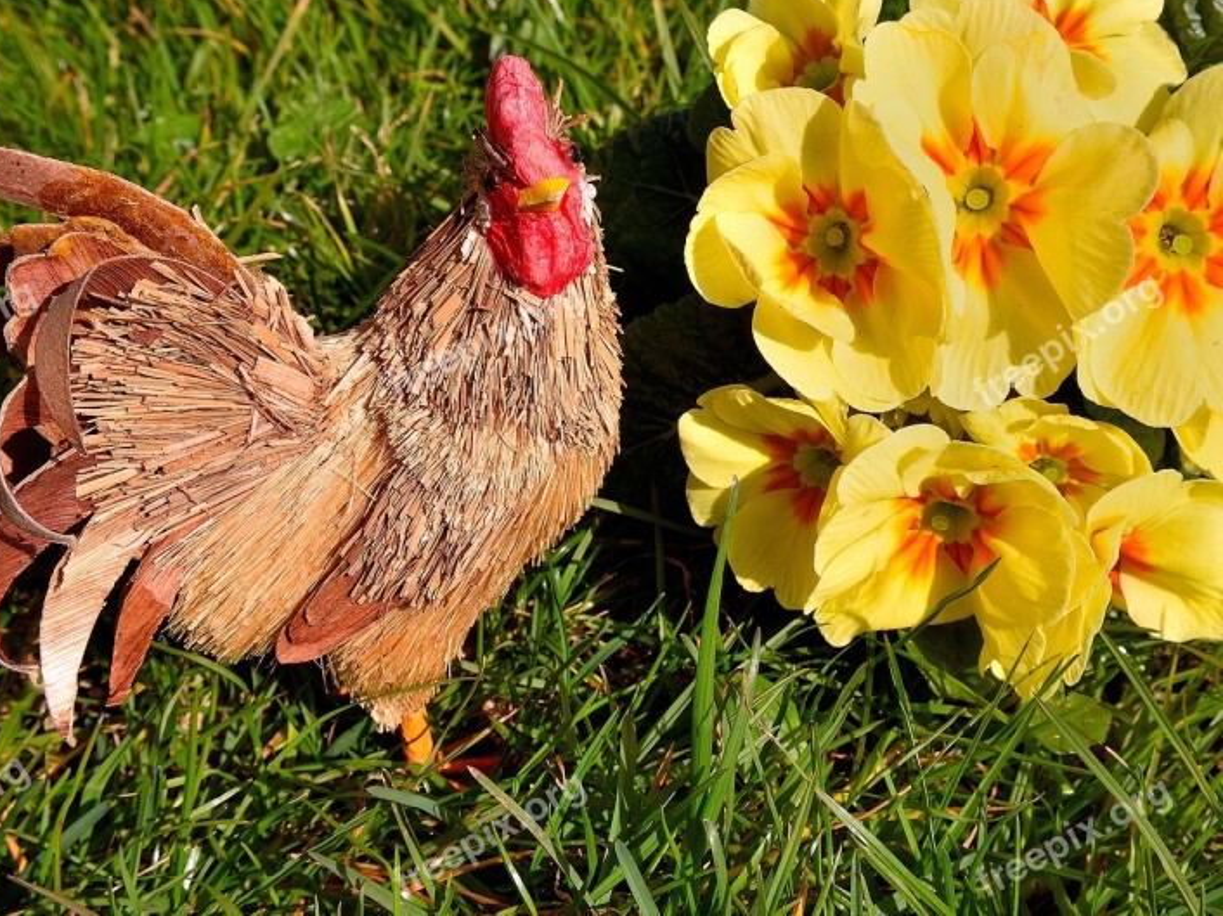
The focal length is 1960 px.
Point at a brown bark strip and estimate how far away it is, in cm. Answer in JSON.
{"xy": [87, 201], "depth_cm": 32.8}
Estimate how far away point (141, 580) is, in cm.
33.1
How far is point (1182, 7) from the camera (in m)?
0.345
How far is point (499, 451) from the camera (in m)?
0.320
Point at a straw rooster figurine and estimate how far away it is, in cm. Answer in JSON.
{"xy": [283, 419], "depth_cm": 32.4}
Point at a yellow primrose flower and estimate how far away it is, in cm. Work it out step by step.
Pixel: (1007, 191)
Edge pixels: (969, 0), (1052, 388)
Size in pixels = √((1052 - 969)² + (388 - 0)²) = 397 px
Physical size ≈ 6.3 cm
Distance from the camera = focal length · physical size / size in pixels = 1960 · 6.3 / 397 = 31.1 cm
